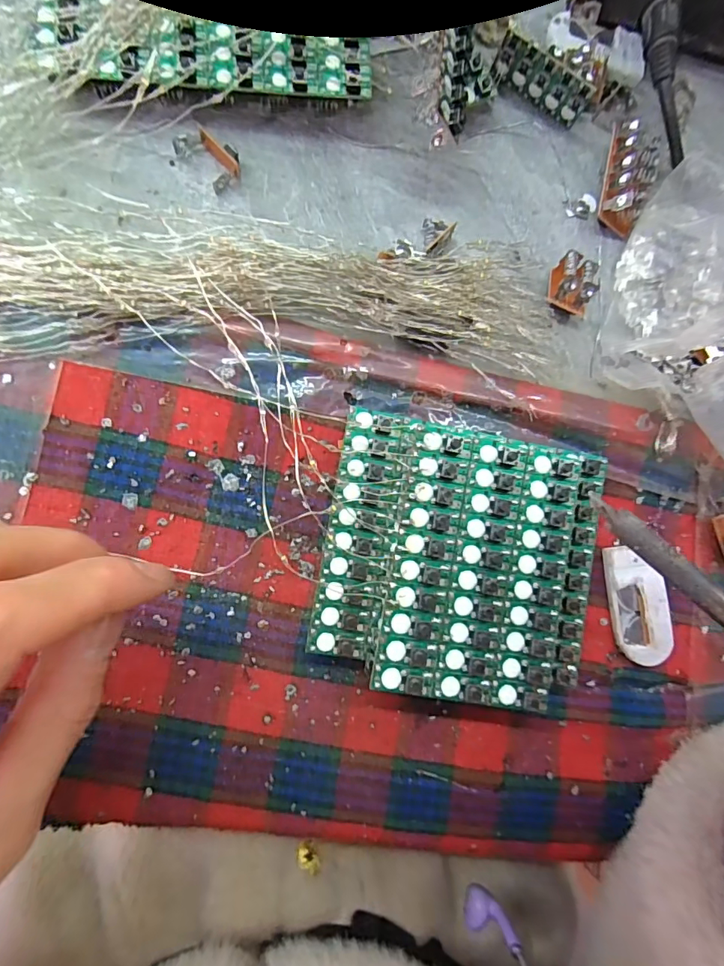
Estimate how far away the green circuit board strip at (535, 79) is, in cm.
21.0
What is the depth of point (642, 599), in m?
0.199
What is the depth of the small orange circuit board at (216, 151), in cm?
19.2
